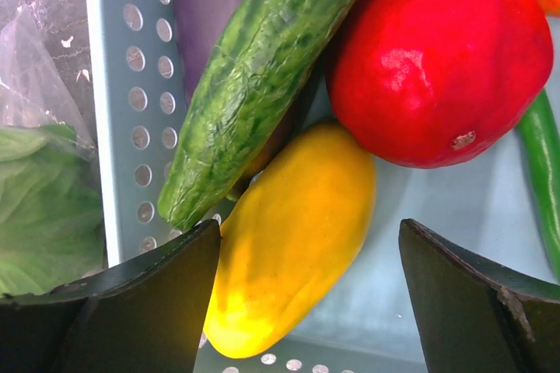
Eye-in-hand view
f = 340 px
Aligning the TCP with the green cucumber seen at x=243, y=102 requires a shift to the left.
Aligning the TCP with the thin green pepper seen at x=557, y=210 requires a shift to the right.
